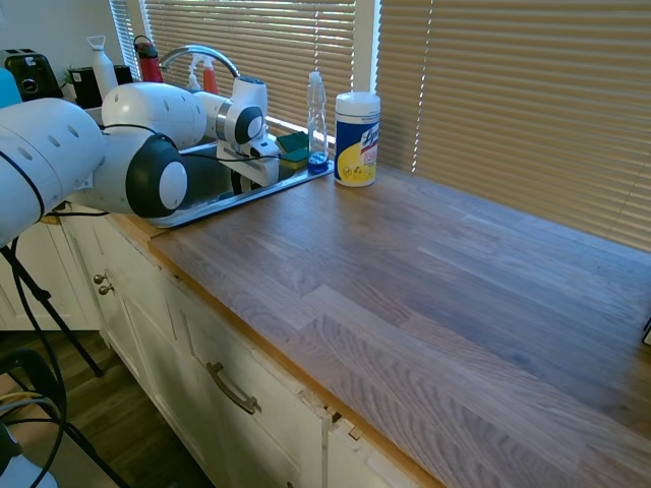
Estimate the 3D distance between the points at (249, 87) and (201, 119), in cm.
27.5
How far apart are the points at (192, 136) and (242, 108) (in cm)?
23.8
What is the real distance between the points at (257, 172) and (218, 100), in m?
0.210
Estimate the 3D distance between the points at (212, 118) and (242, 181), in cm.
27.2
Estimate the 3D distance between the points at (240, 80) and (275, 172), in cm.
22.8
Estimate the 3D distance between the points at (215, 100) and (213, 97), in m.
0.014
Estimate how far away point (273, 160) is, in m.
1.016
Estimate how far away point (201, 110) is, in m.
0.672
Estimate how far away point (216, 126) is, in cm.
87.8
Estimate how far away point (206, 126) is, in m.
0.699
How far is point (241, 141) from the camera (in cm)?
89.6
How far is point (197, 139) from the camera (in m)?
0.692
